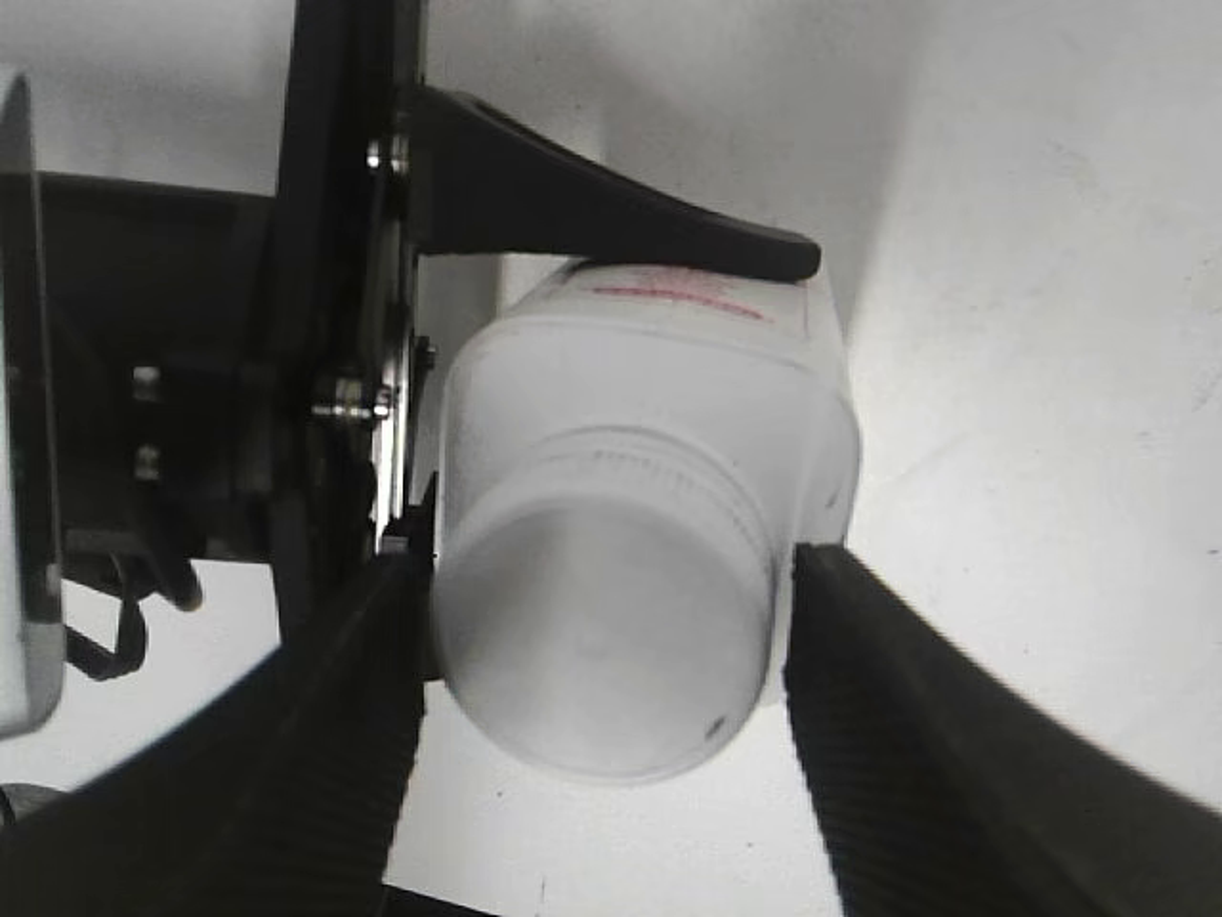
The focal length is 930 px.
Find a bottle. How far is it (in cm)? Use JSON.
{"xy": [652, 425], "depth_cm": 12.2}
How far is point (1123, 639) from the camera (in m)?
0.22
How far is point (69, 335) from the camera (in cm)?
13.8
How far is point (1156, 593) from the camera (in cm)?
21.1
